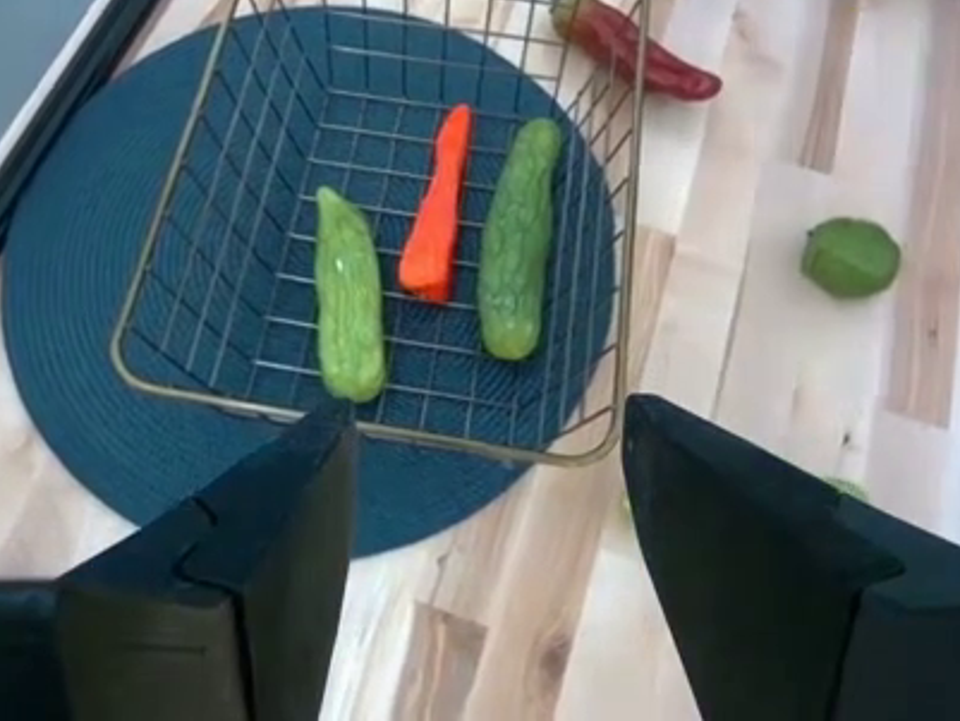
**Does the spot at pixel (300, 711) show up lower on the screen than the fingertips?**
Yes.

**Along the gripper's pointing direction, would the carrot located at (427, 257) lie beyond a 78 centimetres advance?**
No.

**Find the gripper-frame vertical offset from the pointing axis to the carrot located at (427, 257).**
7.8 centimetres down.

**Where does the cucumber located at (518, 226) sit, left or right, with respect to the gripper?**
Right.

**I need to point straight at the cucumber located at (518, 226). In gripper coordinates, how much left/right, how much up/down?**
4.8 centimetres to the right / 6.0 centimetres down.

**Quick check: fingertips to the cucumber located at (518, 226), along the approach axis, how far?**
34.6 centimetres.

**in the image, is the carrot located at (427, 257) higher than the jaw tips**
Yes.

